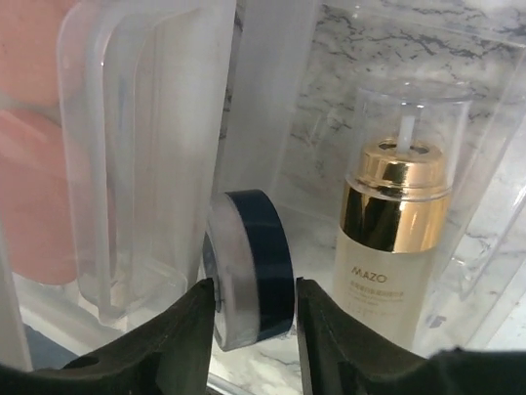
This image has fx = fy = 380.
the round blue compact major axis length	0.058 m
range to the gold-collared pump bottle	0.131 m
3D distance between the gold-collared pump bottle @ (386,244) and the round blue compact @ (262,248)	0.043 m
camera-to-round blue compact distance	0.134 m
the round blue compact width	0.032 m
